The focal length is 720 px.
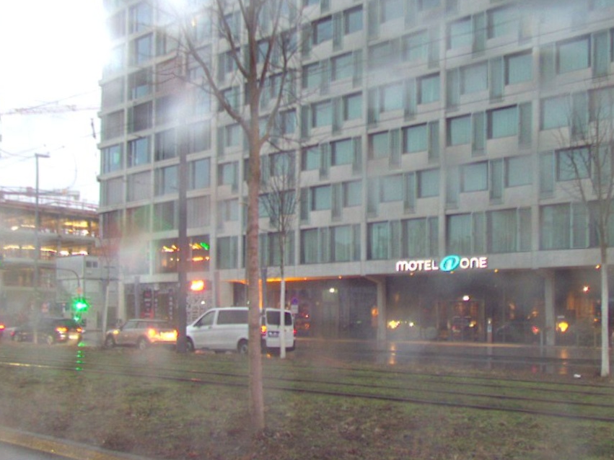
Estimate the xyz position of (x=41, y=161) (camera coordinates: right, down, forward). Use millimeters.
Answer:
(-12398, -3114, 34070)

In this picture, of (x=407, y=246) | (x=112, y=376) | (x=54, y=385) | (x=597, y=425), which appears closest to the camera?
(x=597, y=425)

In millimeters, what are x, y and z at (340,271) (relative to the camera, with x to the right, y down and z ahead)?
(2253, 2683, 47232)

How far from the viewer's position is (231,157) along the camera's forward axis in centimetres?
5545

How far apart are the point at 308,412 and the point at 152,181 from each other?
57.7 metres

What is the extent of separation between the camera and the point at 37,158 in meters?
33.8

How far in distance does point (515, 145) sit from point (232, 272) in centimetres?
2331

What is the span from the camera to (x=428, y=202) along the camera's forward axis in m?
43.5

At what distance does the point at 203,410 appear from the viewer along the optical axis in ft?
31.7

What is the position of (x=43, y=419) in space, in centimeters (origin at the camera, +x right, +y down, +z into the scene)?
(-327, 229, 880)

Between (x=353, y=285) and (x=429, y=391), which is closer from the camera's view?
(x=429, y=391)

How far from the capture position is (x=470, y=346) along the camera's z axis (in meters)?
42.3

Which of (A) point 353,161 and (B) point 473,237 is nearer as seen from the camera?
(B) point 473,237

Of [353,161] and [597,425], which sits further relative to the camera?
[353,161]

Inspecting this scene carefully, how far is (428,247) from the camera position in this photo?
43.2 meters

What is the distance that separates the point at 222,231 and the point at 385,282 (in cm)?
1441

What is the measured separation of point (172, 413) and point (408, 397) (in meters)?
3.64

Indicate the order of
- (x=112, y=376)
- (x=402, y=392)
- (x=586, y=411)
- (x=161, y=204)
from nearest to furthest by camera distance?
(x=586, y=411) → (x=402, y=392) → (x=112, y=376) → (x=161, y=204)

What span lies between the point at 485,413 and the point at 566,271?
32.7m

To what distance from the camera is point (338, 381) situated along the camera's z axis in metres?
14.1

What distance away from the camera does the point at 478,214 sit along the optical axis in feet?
135

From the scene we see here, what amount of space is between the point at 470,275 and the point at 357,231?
7803 millimetres

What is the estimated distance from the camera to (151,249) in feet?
211
